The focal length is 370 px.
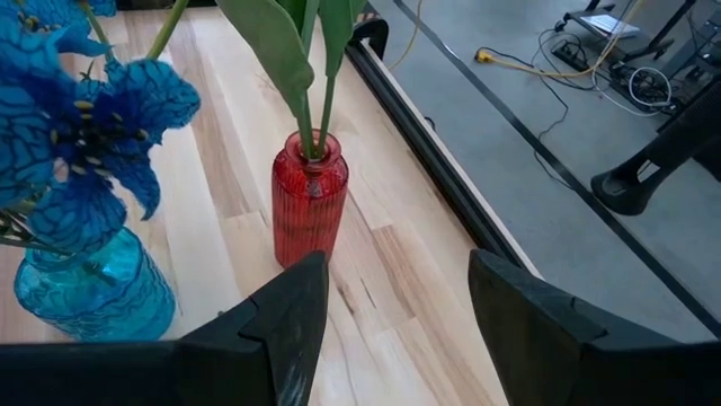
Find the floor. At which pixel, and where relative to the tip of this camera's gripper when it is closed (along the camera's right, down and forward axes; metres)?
(541, 68), offset (1.204, -0.965, 2.393)

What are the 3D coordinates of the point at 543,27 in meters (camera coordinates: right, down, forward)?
(1.428, -1.425, 2.898)

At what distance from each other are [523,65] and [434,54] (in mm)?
647

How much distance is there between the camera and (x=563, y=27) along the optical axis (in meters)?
2.939

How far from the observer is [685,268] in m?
1.594

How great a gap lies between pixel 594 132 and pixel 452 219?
2206mm

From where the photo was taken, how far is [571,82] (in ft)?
8.058

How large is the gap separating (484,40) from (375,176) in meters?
2.626

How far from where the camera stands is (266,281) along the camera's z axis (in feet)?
1.017

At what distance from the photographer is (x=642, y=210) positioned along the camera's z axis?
1753mm

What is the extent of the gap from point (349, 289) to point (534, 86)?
2.454m

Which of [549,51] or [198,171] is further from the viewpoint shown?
[549,51]

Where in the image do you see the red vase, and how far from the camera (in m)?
(310, 203), 0.238 m

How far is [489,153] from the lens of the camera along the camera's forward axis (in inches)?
72.83

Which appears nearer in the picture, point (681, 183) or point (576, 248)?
point (576, 248)

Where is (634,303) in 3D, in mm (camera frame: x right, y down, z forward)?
(1068, 392, 1430)

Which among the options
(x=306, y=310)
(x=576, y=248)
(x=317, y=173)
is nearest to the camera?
(x=306, y=310)

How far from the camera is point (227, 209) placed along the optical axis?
1.126ft

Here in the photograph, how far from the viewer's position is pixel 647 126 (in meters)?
2.289
